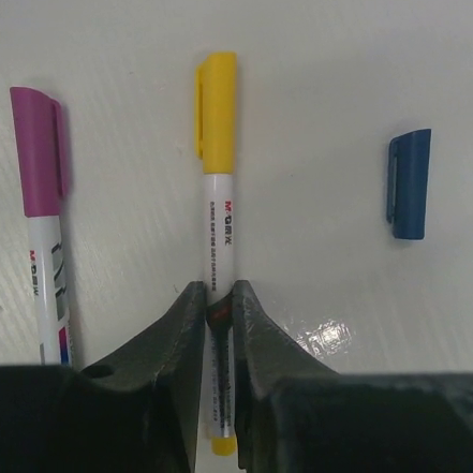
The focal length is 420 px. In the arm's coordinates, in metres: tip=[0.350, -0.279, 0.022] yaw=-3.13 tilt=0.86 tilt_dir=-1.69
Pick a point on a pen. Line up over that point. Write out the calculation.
Pen: at (38, 118)
Spot straight below the gripper: (219, 289)
Error right in the picture ≈ -0.059 m
Error up in the picture ≈ 0.057 m
Picture right, in the arm's axes = (cos(yaw), sin(yaw)) = (cos(-3.13), sin(-3.13)) = (-1.000, -0.012)
Picture up, in the arm's axes = (-sin(yaw), cos(yaw)) = (0.012, -1.000)
Move = error right × picture right + error up × picture up = -0.059 × (-1.000, -0.012) + 0.057 × (0.012, -1.000) = (0.060, -0.056) m
New position = tip + move = (0.350, -0.279) + (0.060, -0.056) = (0.410, -0.335) m
Distance to move = √(0.060² + (-0.056)²) = 0.082 m
Lined up already (within 0.02 m)? 0.082 ≥ 0.02, so no
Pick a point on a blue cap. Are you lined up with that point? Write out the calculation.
Blue cap: at (410, 148)
Spot straight below the gripper: (219, 289)
Error right in the picture ≈ 0.070 m
Error up in the picture ≈ 0.051 m
Picture right, in the arm's axes = (cos(yaw), sin(yaw)) = (cos(-3.13), sin(-3.13)) = (-1.000, -0.012)
Picture up, in the arm's axes = (-sin(yaw), cos(yaw)) = (0.012, -1.000)
Move = error right × picture right + error up × picture up = 0.070 × (-1.000, -0.012) + 0.051 × (0.012, -1.000) = (-0.069, -0.052) m
New position = tip + move = (0.350, -0.279) + (-0.069, -0.052) = (0.281, -0.331) m
Distance to move = √((-0.069)² + (-0.052)²) = 0.086 m
Lined up (within 0.02 m)? 0.086 ≥ 0.02, so no
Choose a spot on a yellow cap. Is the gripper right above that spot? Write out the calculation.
Yellow cap: at (217, 75)
Spot straight below the gripper: (219, 289)
Error right in the picture ≈ -0.002 m
Error up in the picture ≈ 0.073 m
Picture right, in the arm's axes = (cos(yaw), sin(yaw)) = (cos(-3.13), sin(-3.13)) = (-1.000, -0.012)
Picture up, in the arm's axes = (-sin(yaw), cos(yaw)) = (0.012, -1.000)
Move = error right × picture right + error up × picture up = -0.002 × (-1.000, -0.012) + 0.073 × (0.012, -1.000) = (0.003, -0.073) m
New position = tip + move = (0.350, -0.279) + (0.003, -0.073) = (0.353, -0.352) m
Distance to move = √(0.003² + (-0.073)²) = 0.073 m
Lined up (within 0.02 m)? 0.073 ≥ 0.02, so no
